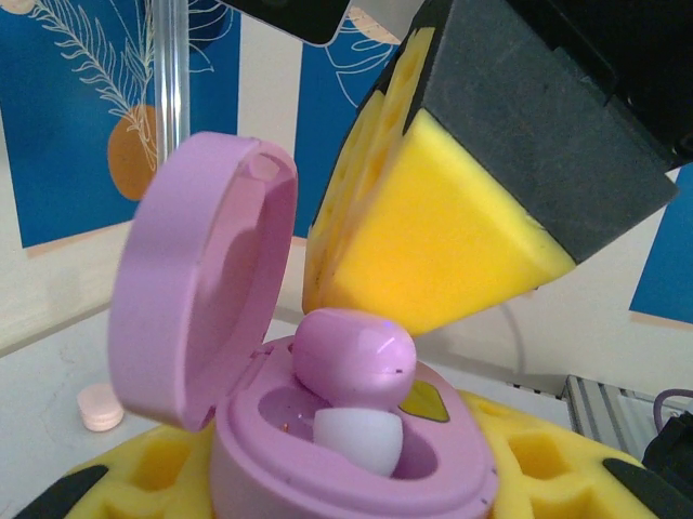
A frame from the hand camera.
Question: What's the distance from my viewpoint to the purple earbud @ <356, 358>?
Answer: 6.0 centimeters

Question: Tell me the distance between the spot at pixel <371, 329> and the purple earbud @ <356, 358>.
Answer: 0.6 centimeters

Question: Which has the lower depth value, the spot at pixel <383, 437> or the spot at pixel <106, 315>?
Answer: the spot at pixel <383, 437>

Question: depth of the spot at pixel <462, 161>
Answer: 6.0 centimeters

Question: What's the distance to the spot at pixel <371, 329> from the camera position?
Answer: 6.5 centimeters

